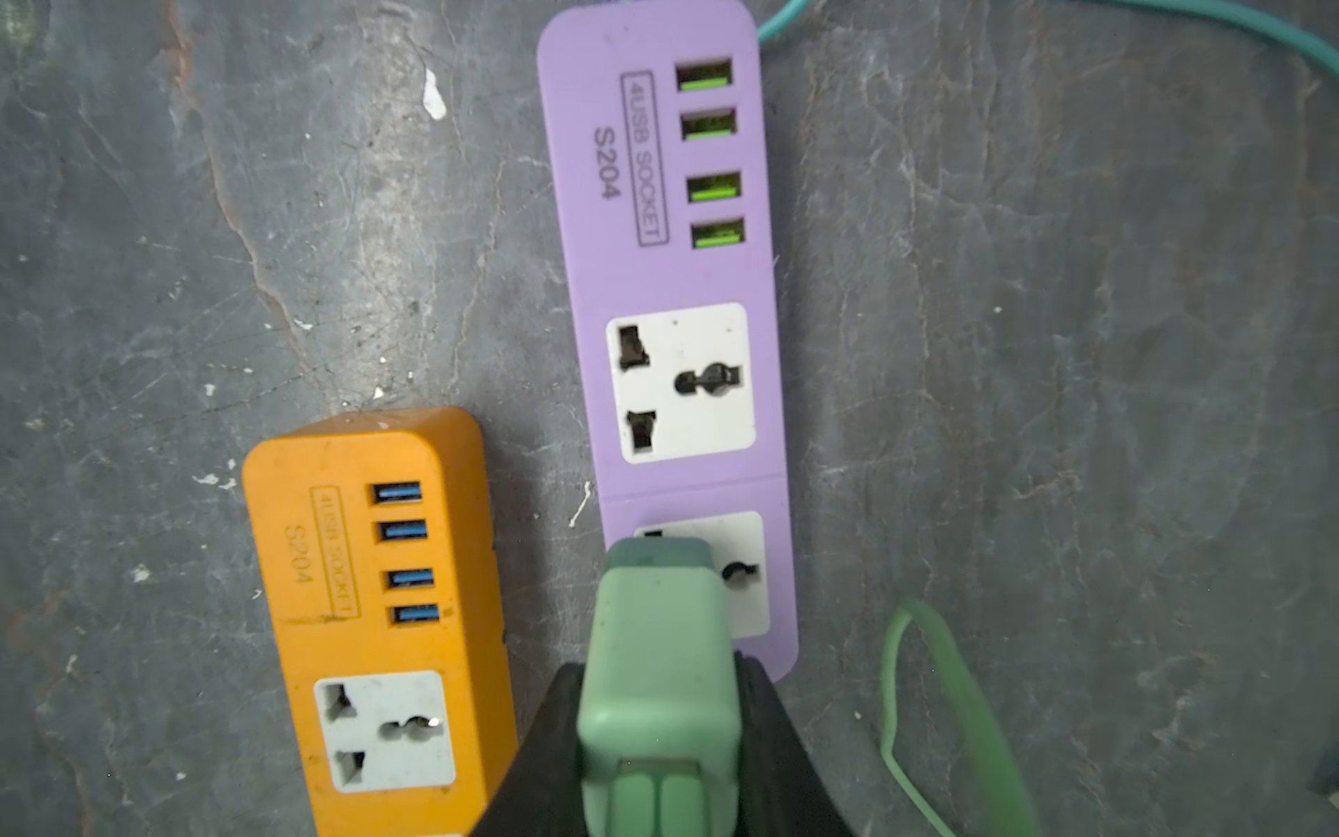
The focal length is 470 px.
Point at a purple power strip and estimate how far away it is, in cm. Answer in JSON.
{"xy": [653, 126], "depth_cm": 10.4}
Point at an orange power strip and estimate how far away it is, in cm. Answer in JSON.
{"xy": [369, 489], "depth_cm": 11.7}
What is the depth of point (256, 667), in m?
0.156
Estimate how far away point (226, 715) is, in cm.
15.9
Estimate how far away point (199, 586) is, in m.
0.151
